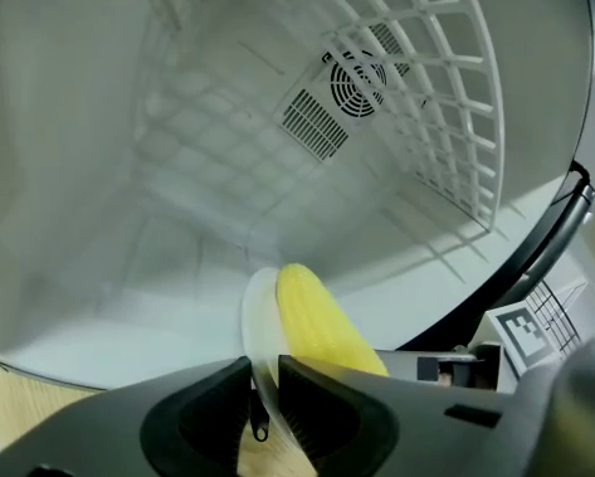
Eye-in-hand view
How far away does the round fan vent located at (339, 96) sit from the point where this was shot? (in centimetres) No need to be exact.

20 cm

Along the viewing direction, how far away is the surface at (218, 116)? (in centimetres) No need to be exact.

18 cm

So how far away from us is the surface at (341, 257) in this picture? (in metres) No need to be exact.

0.34 m

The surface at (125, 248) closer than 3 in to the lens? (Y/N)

N

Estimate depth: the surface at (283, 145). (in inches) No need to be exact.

9 in

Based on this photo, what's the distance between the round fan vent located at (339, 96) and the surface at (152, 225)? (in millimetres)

247 mm

